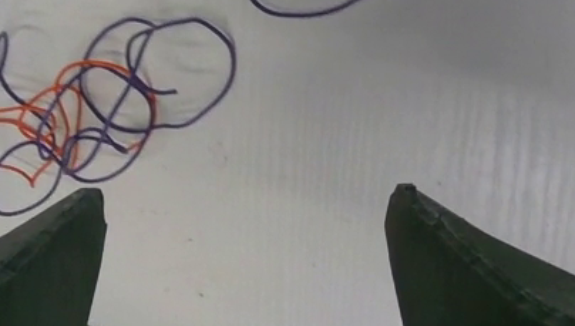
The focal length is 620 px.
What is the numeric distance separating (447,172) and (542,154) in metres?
0.032

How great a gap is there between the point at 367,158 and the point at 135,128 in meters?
0.107

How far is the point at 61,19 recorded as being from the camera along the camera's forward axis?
0.883ft

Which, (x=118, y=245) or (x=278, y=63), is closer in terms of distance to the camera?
(x=278, y=63)

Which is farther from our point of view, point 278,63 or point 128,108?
point 128,108

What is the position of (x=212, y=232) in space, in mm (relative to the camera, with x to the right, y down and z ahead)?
(-34, 31, 279)

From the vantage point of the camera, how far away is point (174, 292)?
0.301 metres

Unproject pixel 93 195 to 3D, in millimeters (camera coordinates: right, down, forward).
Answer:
(-44, 7, 138)

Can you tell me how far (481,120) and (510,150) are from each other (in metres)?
0.014

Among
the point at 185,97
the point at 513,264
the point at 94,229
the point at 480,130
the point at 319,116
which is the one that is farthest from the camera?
the point at 185,97

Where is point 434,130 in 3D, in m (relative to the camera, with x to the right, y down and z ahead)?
(0.052, -0.012, 0.222)

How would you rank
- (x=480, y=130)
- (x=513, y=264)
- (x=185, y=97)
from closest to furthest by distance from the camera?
(x=513, y=264) < (x=480, y=130) < (x=185, y=97)

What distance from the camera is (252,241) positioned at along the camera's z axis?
27.2 centimetres

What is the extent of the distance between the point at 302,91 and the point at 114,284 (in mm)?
153

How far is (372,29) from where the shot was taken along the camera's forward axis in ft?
0.714

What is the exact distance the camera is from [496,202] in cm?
22.4

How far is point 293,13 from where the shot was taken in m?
0.224

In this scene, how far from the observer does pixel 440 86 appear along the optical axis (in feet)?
0.709

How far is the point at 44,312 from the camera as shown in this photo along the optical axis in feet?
0.344

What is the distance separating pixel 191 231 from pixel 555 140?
0.158 meters

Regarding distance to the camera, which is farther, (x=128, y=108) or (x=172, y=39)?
(x=128, y=108)

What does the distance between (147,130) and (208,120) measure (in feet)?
0.106

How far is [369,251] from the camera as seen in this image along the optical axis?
0.822 feet
